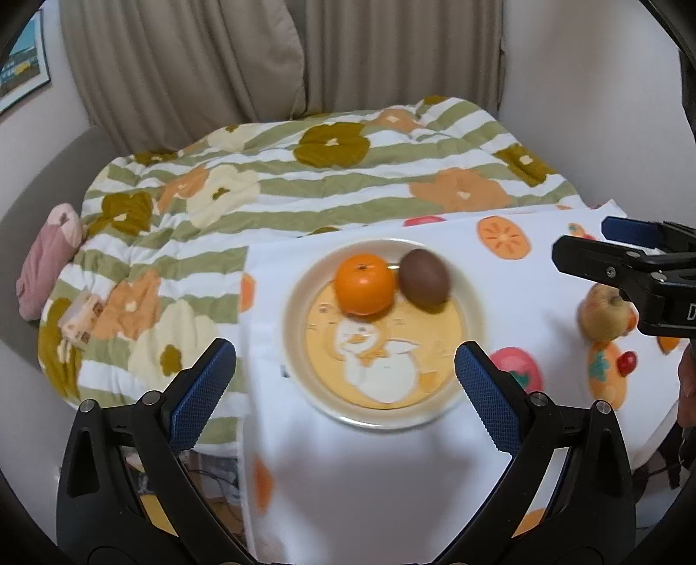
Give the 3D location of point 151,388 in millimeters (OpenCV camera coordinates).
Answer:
(-409, 259, 408)

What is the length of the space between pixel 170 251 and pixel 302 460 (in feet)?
2.216

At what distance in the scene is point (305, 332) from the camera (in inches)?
10.22

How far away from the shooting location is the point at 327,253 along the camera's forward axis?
0.943 ft

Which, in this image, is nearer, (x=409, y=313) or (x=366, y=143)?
(x=409, y=313)

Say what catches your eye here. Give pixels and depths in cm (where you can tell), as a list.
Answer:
- cloth [370,478]: 17.3 cm
- brown kiwi [424,280]: 25.1 cm
- yellowish apple [603,315]
- pink plush [48,260]
- cream plate [424,410]: 18.5 cm
- striped flower quilt [305,182]: 74.4 cm

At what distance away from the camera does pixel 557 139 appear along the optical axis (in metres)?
0.797

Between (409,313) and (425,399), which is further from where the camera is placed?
(409,313)

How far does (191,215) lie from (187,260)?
17.1cm

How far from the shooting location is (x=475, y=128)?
2.884ft

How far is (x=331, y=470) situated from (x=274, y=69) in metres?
1.177

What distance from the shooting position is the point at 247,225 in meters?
0.666

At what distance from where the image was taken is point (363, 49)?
919mm

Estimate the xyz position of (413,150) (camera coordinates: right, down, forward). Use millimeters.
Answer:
(207, -357, 759)

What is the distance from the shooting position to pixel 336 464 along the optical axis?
0.599 ft

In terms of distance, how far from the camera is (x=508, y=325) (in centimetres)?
24.9

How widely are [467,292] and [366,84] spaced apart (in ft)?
3.959

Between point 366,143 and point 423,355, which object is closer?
point 423,355
